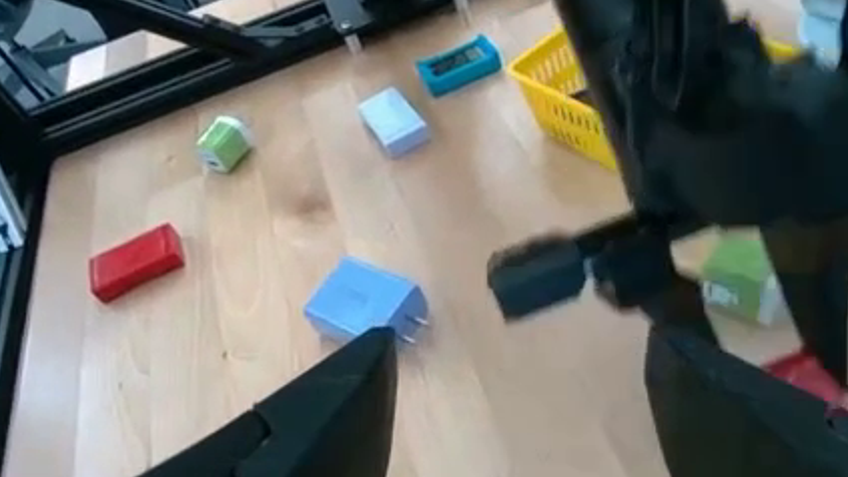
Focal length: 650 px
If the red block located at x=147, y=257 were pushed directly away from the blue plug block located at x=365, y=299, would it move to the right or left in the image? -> left
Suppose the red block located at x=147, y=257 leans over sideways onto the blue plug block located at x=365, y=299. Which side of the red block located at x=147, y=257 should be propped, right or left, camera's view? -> right
